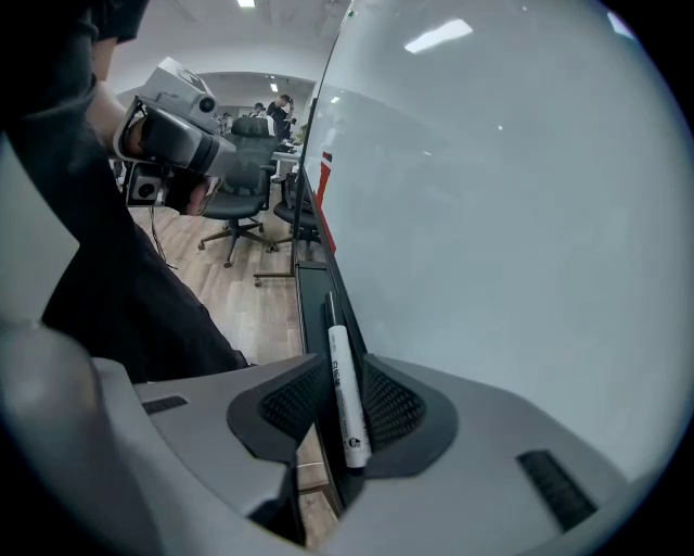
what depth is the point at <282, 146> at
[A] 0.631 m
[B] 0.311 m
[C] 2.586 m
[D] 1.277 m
D
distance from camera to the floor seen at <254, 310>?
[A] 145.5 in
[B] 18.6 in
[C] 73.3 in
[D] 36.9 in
D
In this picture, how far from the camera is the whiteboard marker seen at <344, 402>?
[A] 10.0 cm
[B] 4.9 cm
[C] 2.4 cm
A
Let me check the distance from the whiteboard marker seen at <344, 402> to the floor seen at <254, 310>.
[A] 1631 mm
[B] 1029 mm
B
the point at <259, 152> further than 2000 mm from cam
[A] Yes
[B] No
B
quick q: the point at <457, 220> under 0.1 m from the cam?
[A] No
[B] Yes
B
